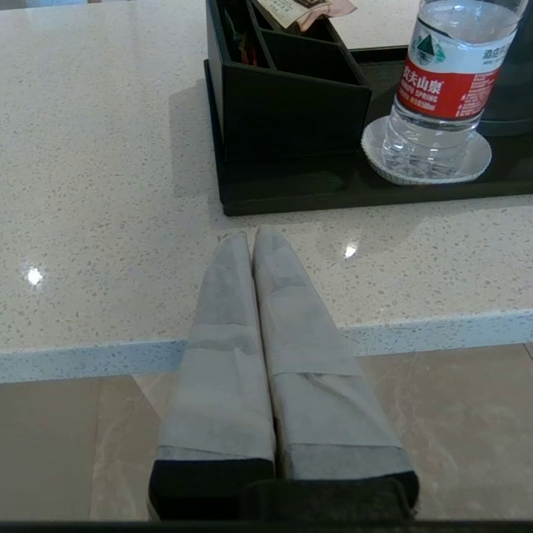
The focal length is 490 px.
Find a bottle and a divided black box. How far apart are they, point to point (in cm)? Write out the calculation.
Bottle: pixel (464, 28), depth ≈ 30.7 cm
Divided black box: pixel (292, 99), depth ≈ 38.2 cm
Difference across the image ≈ 9.8 cm
Depth difference = 38.2 − 30.7 = 7.5 cm
Total distance = √(difference across the image² + depth difference²) = √(9.8² + 7.5²) = 12.3 cm
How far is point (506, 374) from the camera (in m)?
1.309
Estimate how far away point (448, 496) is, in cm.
112.5
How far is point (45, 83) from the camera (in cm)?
56.0
